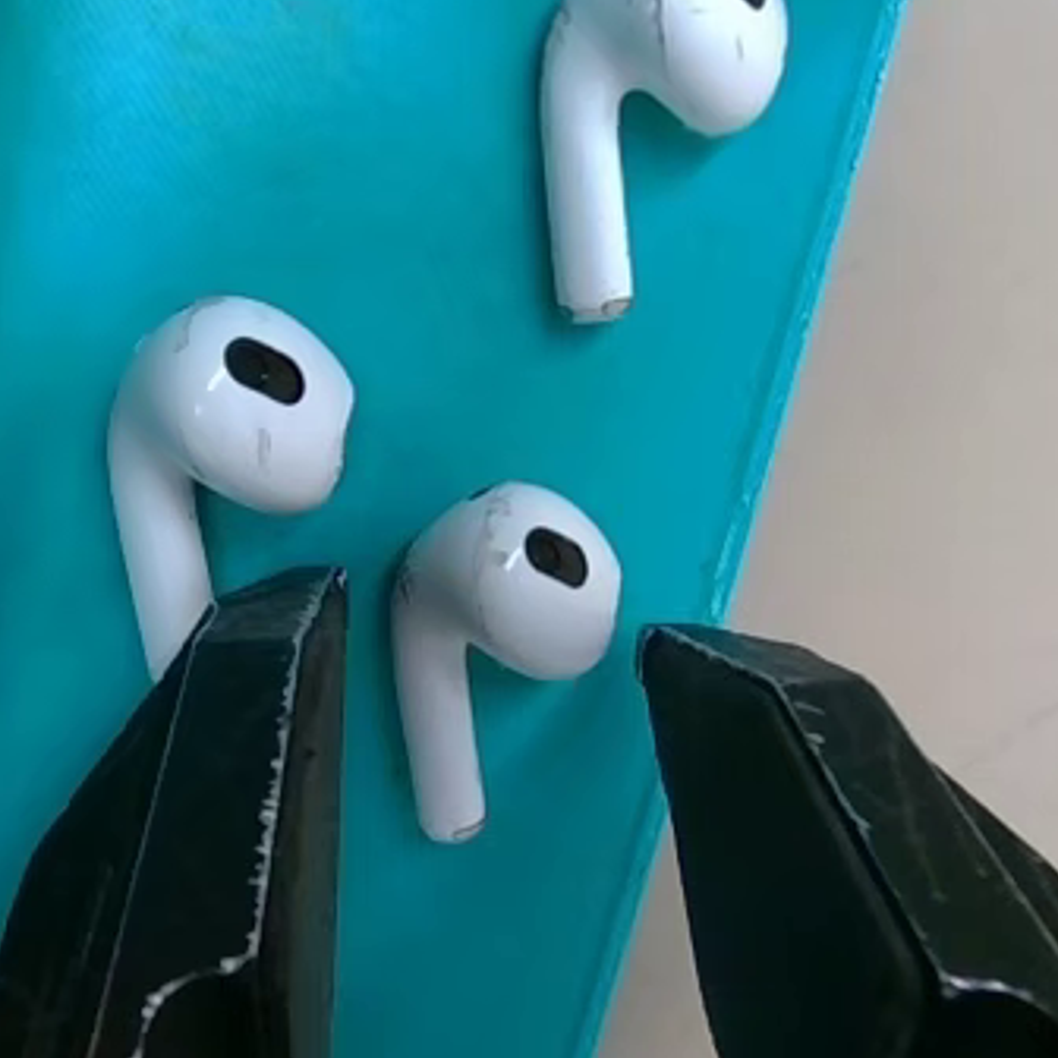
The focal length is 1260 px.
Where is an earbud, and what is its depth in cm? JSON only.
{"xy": [502, 584], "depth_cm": 9.4}
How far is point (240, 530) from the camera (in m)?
0.099
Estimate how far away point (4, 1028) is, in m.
0.059
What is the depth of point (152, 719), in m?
0.073
